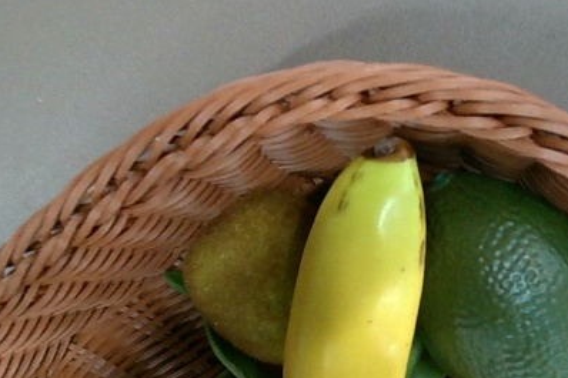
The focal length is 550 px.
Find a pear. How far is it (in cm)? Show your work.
Pixel: (244, 274)
Endpoints: (227, 338), (258, 193)
Size in the image = √((258 − 227)² + (338 − 193)²) = 148 px
True size ≈ 5.0 cm
Distance from the camera = focal length × true size ÷ size in the image = 550 × 5.0 ÷ 148 = 18.6 cm
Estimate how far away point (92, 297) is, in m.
0.218
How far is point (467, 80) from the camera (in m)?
0.145
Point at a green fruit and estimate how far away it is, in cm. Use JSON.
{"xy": [518, 293], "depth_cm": 15.9}
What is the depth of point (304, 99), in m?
0.150
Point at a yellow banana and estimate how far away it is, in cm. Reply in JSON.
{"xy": [350, 350], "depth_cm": 15.2}
